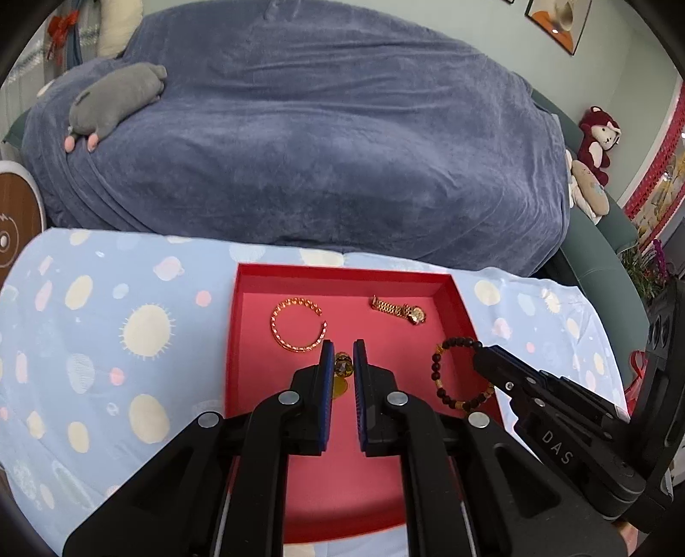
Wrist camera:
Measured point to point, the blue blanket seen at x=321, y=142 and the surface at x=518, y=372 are 0.675 m apart.
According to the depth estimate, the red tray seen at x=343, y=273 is 0.266 m from the camera.
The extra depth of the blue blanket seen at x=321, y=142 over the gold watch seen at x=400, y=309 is 0.331 m.
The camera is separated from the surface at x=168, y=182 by 0.569 m.
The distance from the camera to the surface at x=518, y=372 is 0.127 m.
